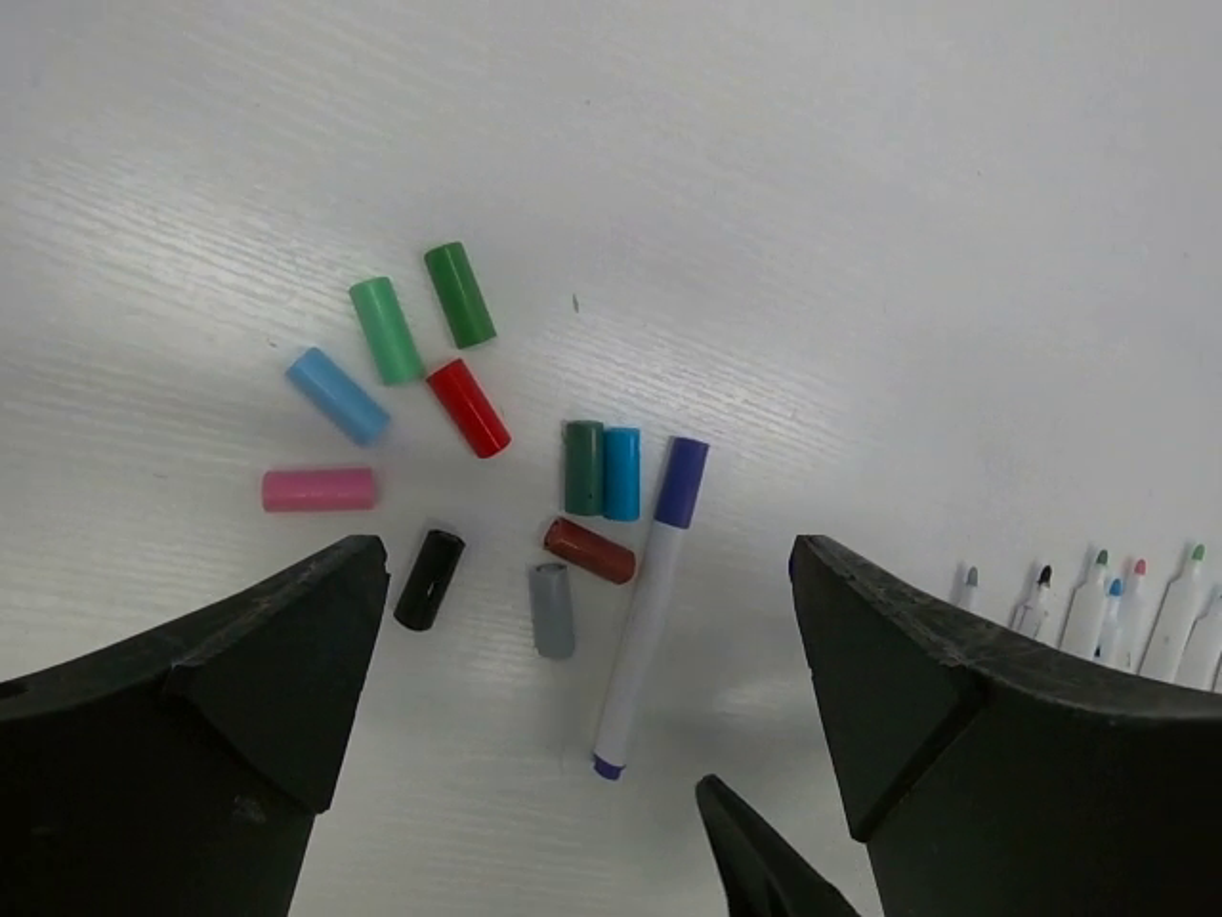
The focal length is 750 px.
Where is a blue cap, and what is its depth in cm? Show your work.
Location: (319, 381)
Edge pixels: (300, 359), (378, 437)
Size in the image = sqrt((378 - 300)**2 + (437 - 359)**2) = 110 px
Actual size ~ 3.0 cm
Depth = focal length * actual size / size in the image = 750 * 3.0 / 110 = 20.5 cm
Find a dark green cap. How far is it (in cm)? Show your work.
Location: (447, 262)
Edge pixels: (442, 247), (477, 342)
Size in the image = sqrt((477 - 442)**2 + (342 - 247)**2) = 101 px
Actual size ~ 2.9 cm
Depth = focal length * actual size / size in the image = 750 * 2.9 / 101 = 21.5 cm
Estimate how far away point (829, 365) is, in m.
0.273
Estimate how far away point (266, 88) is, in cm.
20.3
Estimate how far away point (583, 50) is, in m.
0.229
